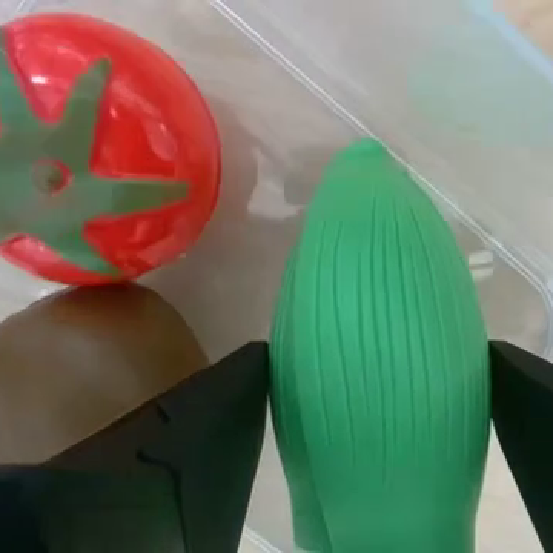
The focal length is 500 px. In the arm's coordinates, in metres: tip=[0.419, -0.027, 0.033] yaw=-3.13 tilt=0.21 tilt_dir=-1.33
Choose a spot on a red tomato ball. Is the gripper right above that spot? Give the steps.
Red tomato ball: pixel (65, 146)
Spot straight below the gripper: (383, 367)
Error right in the picture ≈ -0.058 m
Error up in the picture ≈ 0.046 m
Picture right, in the arm's axes = (cos(yaw), sin(yaw)) = (cos(-3.13), sin(-3.13)) = (-1.000, -0.012)
Picture up, in the arm's axes = (-sin(yaw), cos(yaw)) = (0.012, -1.000)
Move = error right · picture right + error up · picture up = -0.058 · (-1.000, -0.012) + 0.046 · (0.012, -1.000) = (0.059, -0.045) m
Goal = tip + move = (0.419, -0.027) + (0.059, -0.045) = (0.478, -0.072) m
Length of the move = √(0.059² + (-0.045)²) = 0.074 m
Lined up (within 0.02 m)? 0.074 ≥ 0.02, so no
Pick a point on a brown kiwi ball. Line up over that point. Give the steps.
Brown kiwi ball: pixel (72, 369)
Spot straight below the gripper: (383, 367)
Error right in the picture ≈ -0.062 m
Error up in the picture ≈ 0.003 m
Picture right, in the arm's axes = (cos(yaw), sin(yaw)) = (cos(-3.13), sin(-3.13)) = (-1.000, -0.012)
Picture up, in the arm's axes = (-sin(yaw), cos(yaw)) = (0.012, -1.000)
Move = error right · picture right + error up · picture up = -0.062 · (-1.000, -0.012) + 0.003 · (0.012, -1.000) = (0.062, -0.002) m
Goal = tip + move = (0.419, -0.027) + (0.062, -0.002) = (0.481, -0.029) m
Length of the move = √(0.062² + (-0.002)²) = 0.062 m
Lined up already (within 0.02 m)? 0.062 ≥ 0.02, so no
